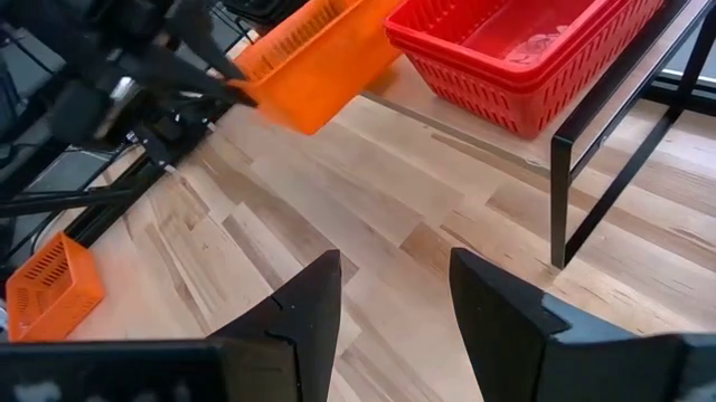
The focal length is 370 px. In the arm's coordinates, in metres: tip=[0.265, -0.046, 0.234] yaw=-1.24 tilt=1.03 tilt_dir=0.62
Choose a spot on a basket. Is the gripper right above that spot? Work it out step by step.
Basket: pixel (506, 37)
Where the gripper would land: (506, 384)
Error right in the image ≈ 0.063 m
Error up in the image ≈ 0.205 m
Image right, in the arm's axes = (cos(yaw), sin(yaw)) = (cos(-1.24), sin(-1.24)) = (0.325, -0.946)
Image up, in the arm's axes = (-sin(yaw), cos(yaw)) = (0.946, 0.325)
Move = error right * image right + error up * image up = 0.063 * (0.325, -0.946) + 0.205 * (0.946, 0.325) = (0.214, 0.007) m
Target = tip + move = (0.265, -0.046) + (0.214, 0.007) = (0.479, -0.039) m
Distance to move = sqrt(0.214^2 + 0.007^2) = 0.214 m
Lined up (within 0.02 m)? 0.214 >= 0.02, so no
